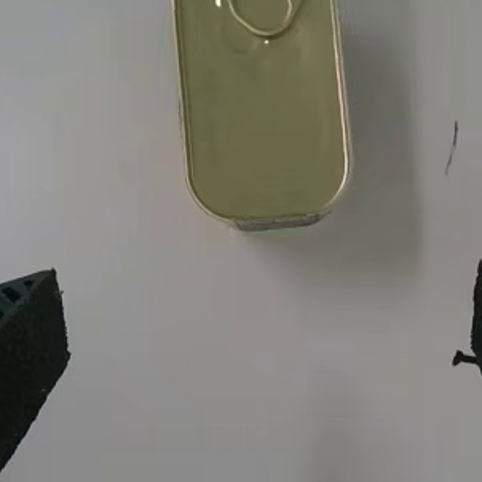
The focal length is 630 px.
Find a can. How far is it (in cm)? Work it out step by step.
Pixel: (259, 42)
Edges: (179, 84), (342, 70)
Size in pixels = √((342 - 179)² + (84 - 70)²) = 164 px
Physical size ≈ 5.7 cm
Distance = focal length · physical size / size in pixels = 630 · 5.7 / 164 = 21.9 cm
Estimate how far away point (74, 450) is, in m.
0.262
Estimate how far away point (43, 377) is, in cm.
11.5
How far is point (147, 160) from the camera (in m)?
0.266
